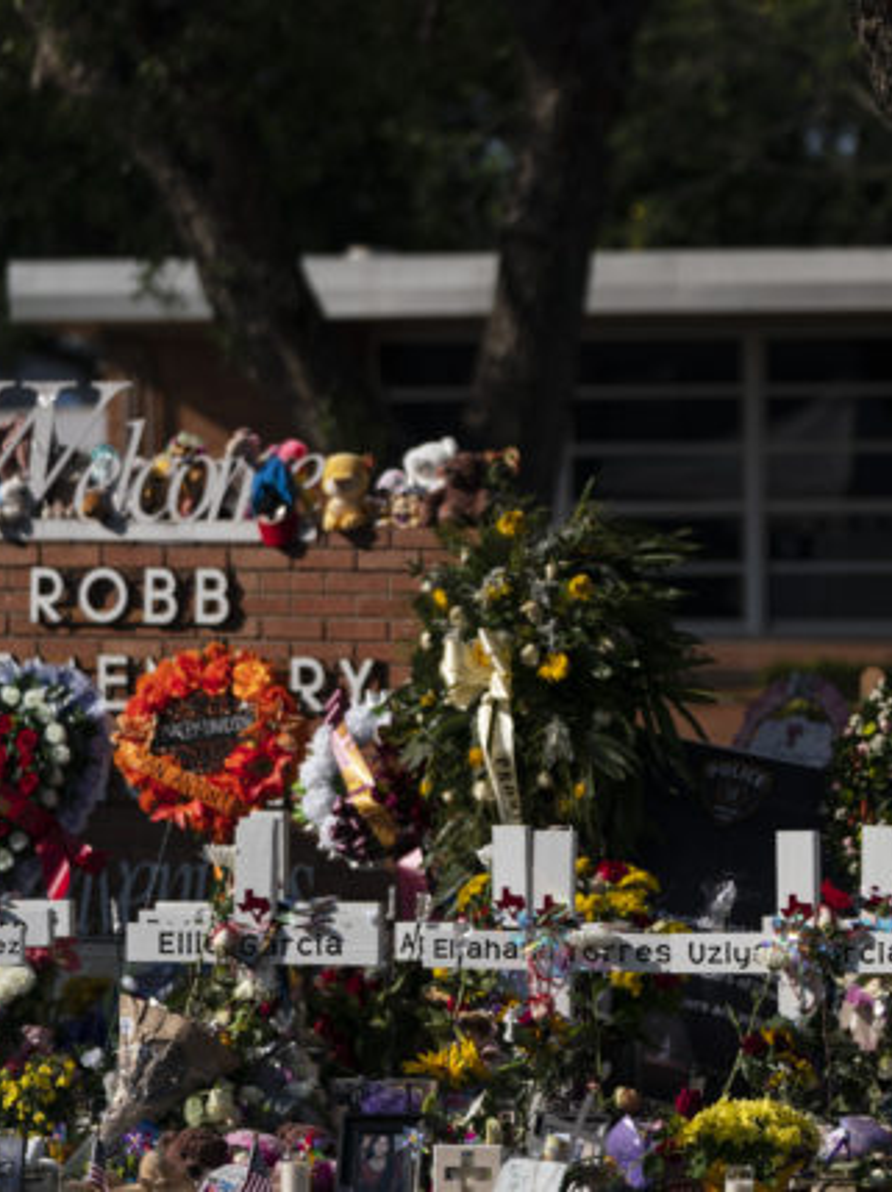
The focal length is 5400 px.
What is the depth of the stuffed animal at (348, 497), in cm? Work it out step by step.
Endpoints: (345, 452), (344, 533)
Real span ≈ 26.0 cm
Span in the image = √((345 − 344)² + (533 − 452)²) = 81 px
Distance from the camera = focal length × real span ÷ span in the image = 5400 × 26.0 ÷ 81 = 1733.3 cm
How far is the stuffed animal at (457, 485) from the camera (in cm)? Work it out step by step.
Endpoints: (459, 452), (459, 525)
Real span ≈ 22.0 cm
Span in the image = 525 − 452 = 73 px
Distance from the camera = focal length × real span ÷ span in the image = 5400 × 22.0 ÷ 73 = 1627.4 cm
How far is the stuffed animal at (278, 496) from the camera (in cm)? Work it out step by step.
Endpoints: (291, 439), (286, 554)
Real span ≈ 37.3 cm
Span in the image = √((291 − 286)² + (554 − 439)²) = 115 px
Distance from the camera = focal length × real span ÷ span in the image = 5400 × 37.3 ÷ 115 = 1751.5 cm
